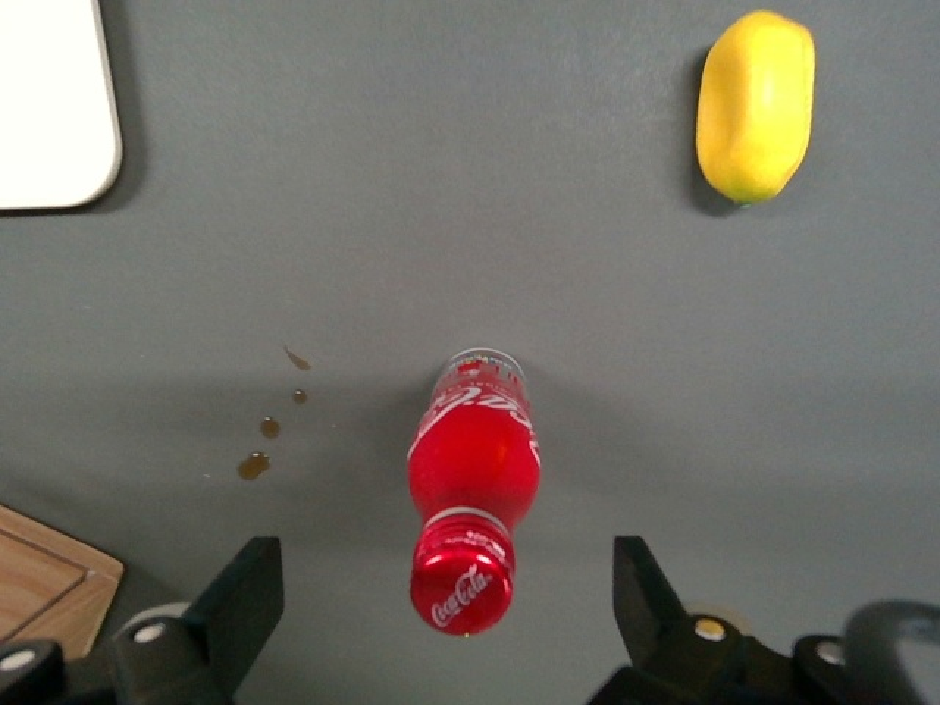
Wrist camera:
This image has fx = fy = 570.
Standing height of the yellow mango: 4.7 centimetres.
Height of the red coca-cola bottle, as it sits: 18.5 centimetres.
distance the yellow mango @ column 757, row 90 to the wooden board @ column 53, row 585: 44.4 centimetres.
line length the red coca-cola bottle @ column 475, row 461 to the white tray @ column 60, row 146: 28.6 centimetres.
